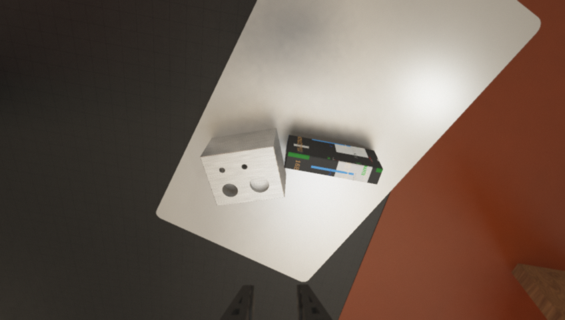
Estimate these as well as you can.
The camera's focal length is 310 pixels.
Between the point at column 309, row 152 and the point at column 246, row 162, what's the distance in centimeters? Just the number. 6
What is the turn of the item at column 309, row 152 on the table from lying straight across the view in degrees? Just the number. 10
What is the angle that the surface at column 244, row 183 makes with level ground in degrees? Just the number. 0
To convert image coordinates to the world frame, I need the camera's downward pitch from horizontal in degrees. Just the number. 62
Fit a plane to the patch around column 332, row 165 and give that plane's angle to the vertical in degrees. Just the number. 90
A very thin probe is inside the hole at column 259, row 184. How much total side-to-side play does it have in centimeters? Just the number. 2
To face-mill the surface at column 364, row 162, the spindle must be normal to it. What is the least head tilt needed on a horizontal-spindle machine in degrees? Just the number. 1
